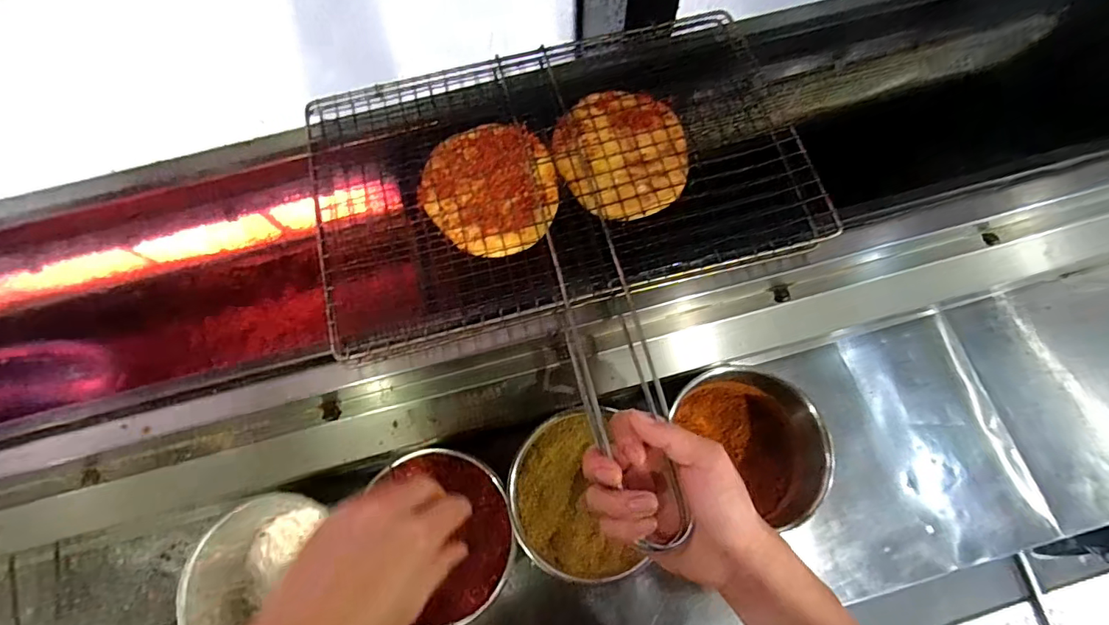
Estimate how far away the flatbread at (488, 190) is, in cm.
41.1
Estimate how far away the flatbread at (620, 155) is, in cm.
41.8
